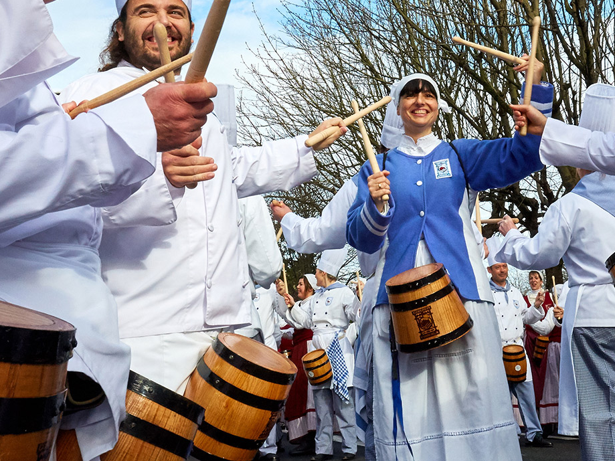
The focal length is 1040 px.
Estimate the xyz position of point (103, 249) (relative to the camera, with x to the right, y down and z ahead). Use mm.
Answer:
(-637, 54, 3428)

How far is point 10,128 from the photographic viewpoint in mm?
2235

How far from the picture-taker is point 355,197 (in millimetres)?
5716

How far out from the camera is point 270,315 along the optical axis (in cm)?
1291

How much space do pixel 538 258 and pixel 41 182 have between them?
21.0 ft

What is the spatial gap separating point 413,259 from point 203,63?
2806mm

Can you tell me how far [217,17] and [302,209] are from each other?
978 inches

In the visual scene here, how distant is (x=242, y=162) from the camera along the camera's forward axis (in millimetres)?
4608

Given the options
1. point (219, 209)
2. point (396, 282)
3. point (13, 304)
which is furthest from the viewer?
point (396, 282)

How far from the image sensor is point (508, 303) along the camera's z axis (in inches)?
532

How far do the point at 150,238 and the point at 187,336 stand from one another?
0.35m

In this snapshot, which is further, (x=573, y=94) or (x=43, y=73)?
(x=573, y=94)

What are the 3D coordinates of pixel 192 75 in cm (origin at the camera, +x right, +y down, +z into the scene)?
(-28, -38, 256)

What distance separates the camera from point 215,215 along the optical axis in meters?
3.66

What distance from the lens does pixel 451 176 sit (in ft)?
17.3

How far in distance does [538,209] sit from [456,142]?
11.5 m

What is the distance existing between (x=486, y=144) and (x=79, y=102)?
99.4 inches

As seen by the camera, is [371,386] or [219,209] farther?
[371,386]

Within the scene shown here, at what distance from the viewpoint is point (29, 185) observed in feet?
7.14

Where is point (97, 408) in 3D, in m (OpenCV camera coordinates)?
(-0.45, 0.38, 2.41)

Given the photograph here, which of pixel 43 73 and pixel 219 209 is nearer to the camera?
pixel 43 73

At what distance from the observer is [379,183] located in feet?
16.9

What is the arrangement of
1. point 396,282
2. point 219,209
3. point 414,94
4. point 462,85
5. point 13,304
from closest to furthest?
point 13,304 < point 219,209 < point 396,282 < point 414,94 < point 462,85
